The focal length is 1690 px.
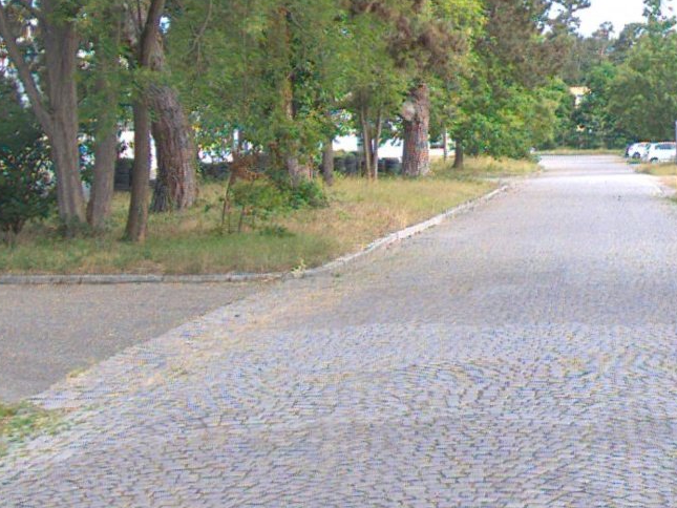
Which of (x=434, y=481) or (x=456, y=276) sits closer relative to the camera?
(x=434, y=481)

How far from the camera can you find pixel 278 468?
28.5 feet

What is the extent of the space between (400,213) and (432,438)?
2606cm

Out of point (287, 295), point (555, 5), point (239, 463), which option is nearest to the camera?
point (239, 463)

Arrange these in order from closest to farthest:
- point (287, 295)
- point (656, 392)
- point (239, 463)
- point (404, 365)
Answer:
point (239, 463), point (656, 392), point (404, 365), point (287, 295)

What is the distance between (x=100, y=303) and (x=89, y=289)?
100 inches

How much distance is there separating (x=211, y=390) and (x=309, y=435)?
6.76ft

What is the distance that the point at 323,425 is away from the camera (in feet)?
32.1

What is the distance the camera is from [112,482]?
8565 mm

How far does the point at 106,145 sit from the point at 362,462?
16.4 meters

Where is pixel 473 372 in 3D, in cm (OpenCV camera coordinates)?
(92, 77, 1165)

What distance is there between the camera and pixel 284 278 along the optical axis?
2189 centimetres

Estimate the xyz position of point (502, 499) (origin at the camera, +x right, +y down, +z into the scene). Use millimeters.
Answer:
(697, 999, 7289)

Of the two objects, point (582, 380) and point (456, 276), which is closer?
point (582, 380)

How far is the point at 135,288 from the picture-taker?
20.4 metres

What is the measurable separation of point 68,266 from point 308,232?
7.21 meters

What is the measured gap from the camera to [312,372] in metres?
12.2

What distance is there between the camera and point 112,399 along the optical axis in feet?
38.6

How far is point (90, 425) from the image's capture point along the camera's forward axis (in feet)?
34.2

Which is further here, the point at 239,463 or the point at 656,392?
the point at 656,392

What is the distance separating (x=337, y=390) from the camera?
1099 cm

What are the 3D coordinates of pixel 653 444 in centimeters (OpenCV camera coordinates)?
(164, 96, 883)

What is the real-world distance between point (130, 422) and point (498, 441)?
253 centimetres
